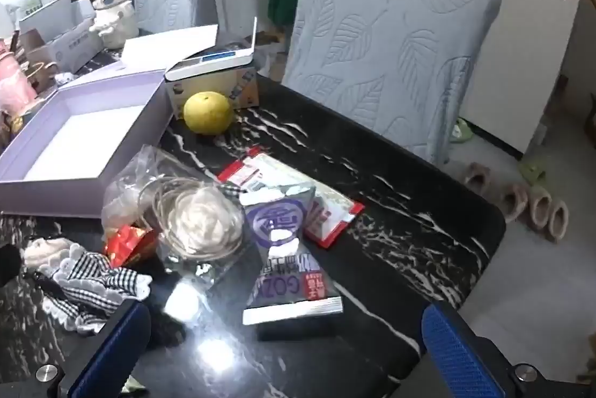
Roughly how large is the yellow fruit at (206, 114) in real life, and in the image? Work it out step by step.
Physical size ≈ 5.2 cm
Edges: (205, 135), (209, 90)
Size in pixels = √((209 - 205)² + (135 - 90)²) = 45 px
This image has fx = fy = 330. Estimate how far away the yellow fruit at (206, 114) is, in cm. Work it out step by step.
Depth = focal length × physical size / size in pixels = 330 × 5.2 / 45 = 38.1 cm
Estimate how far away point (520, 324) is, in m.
0.857
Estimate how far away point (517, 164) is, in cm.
135.7
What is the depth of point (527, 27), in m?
0.974
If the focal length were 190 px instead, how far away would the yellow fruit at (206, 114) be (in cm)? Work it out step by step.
Depth = focal length × physical size / size in pixels = 190 × 5.2 / 45 = 22.0 cm
